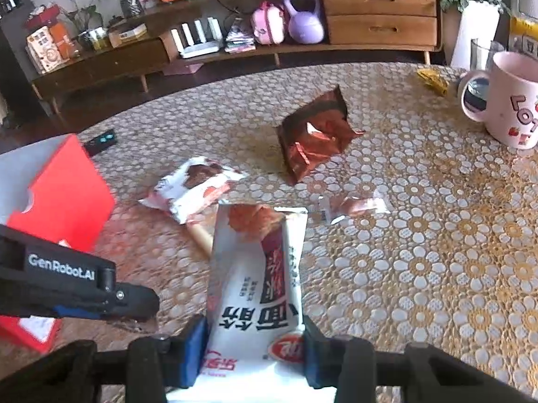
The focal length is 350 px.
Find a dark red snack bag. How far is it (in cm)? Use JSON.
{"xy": [318, 132], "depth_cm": 32.8}
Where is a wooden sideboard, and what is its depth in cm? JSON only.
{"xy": [385, 11], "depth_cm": 118.0}
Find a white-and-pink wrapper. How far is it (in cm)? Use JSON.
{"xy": [253, 364], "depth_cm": 11.7}
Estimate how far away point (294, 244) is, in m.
0.148
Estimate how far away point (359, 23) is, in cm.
126.3
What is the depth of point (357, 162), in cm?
35.6
